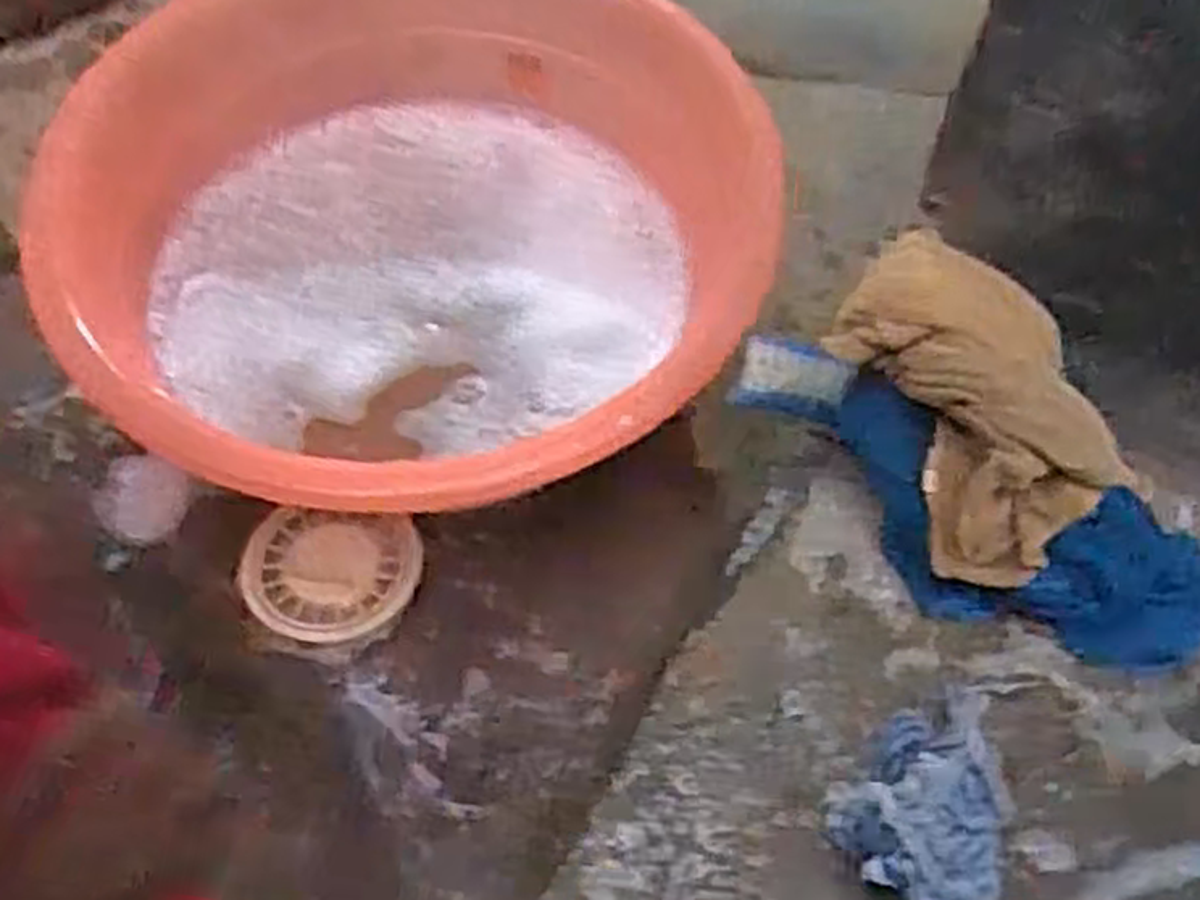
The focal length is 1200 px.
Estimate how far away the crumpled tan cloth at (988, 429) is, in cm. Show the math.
Opposite edges: (881, 249), (1045, 563)
True size ≈ 16.2 cm
Size in the image = sqrt((1045 - 881)^2 + (563 - 249)^2) = 354 px
Distance from the camera = focal length * true size / size in the image = 1200 * 16.2 / 354 = 54.9 cm
